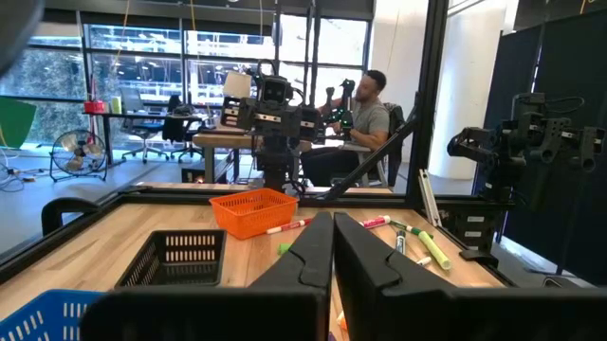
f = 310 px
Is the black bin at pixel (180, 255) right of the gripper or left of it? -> left
